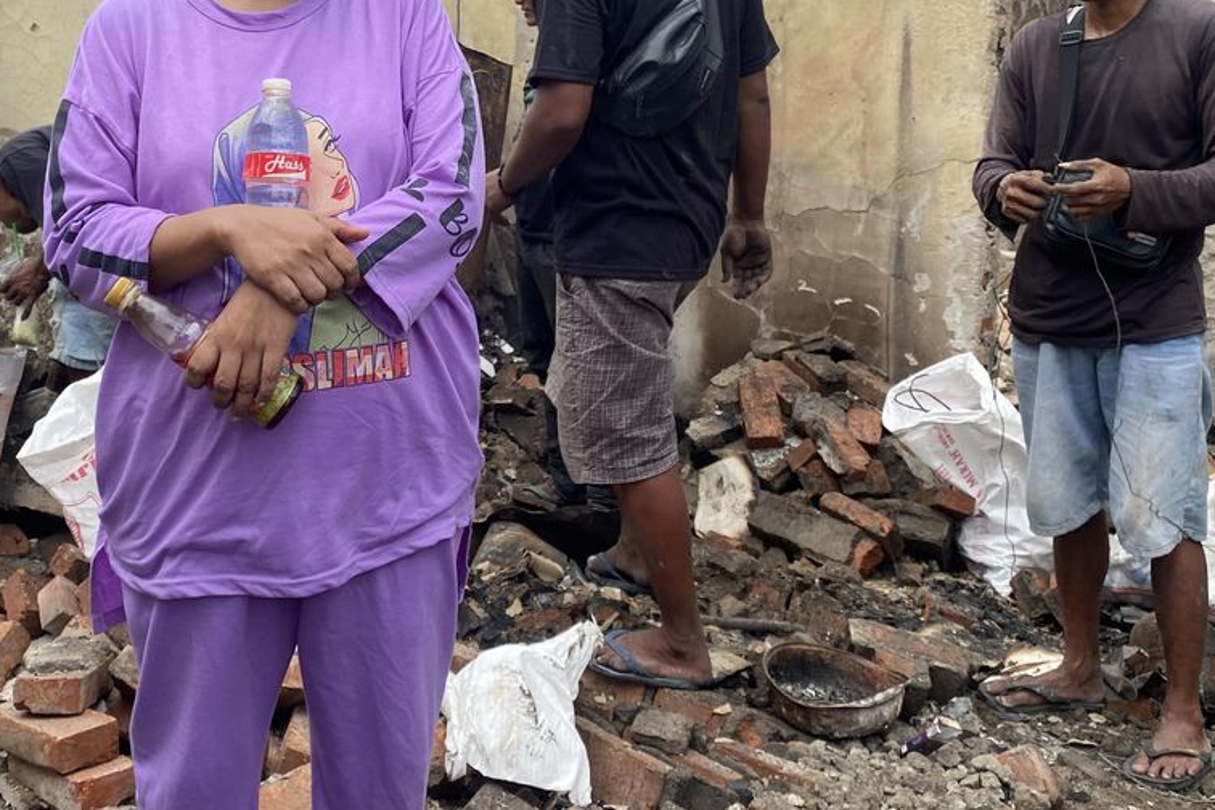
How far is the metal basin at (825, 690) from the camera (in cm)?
311.1
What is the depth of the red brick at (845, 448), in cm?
464.8
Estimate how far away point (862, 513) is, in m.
4.297
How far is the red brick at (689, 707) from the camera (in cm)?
299.4
